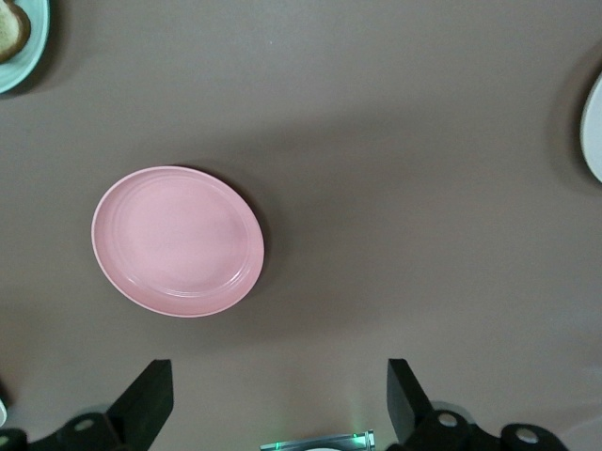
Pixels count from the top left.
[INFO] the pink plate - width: 0.20 m.
